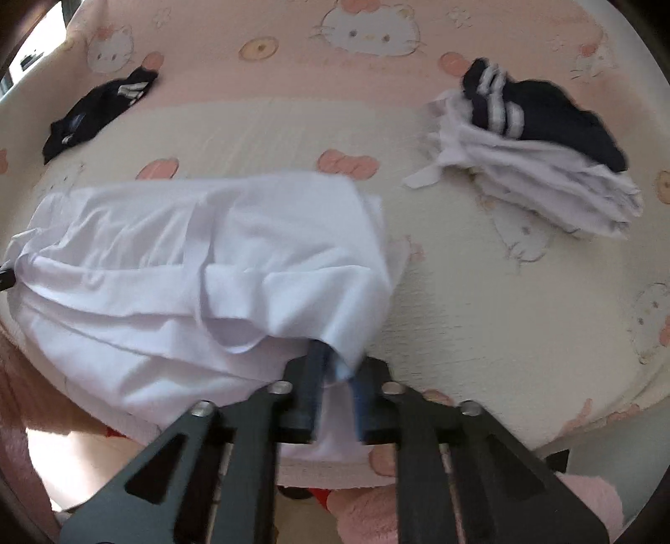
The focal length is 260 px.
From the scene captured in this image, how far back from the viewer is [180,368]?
12.2 cm

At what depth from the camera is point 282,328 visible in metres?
0.109

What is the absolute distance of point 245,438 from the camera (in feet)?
0.194

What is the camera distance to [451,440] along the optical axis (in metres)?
0.065

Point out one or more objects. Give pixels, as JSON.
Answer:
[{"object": "white garment", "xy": [189, 251]}]

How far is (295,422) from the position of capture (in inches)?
2.81

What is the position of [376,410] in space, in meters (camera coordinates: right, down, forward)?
(0.014, 0.044, 0.076)

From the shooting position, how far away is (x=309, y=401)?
3.11 inches

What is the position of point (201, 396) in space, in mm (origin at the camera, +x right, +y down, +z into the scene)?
(-74, 66, 119)

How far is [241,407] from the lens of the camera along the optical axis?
0.239ft

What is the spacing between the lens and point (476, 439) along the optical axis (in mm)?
56

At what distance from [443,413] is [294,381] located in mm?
54
